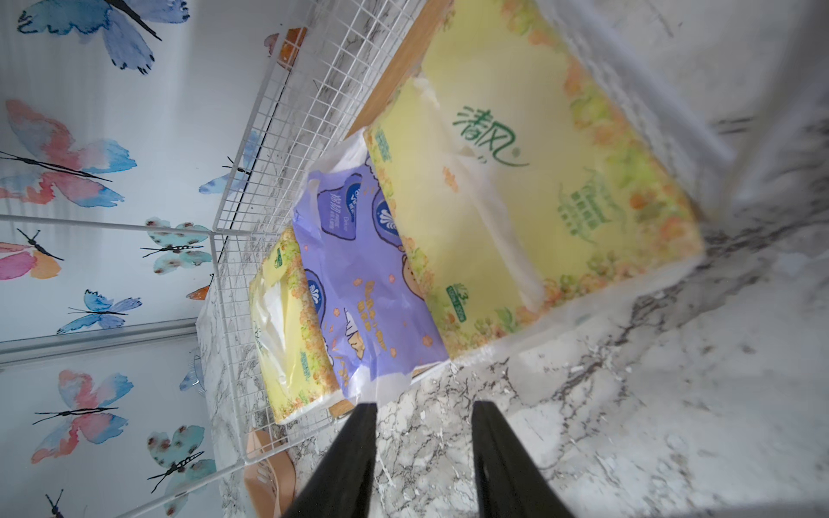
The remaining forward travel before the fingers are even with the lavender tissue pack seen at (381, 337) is 3.8 centimetres.
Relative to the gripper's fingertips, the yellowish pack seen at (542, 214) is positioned 4.1 centimetres to the right, 5.7 centimetres up and 2.9 centimetres forward.
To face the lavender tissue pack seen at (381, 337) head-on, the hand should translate 1.6 centimetres to the left and 0.1 centimetres up.
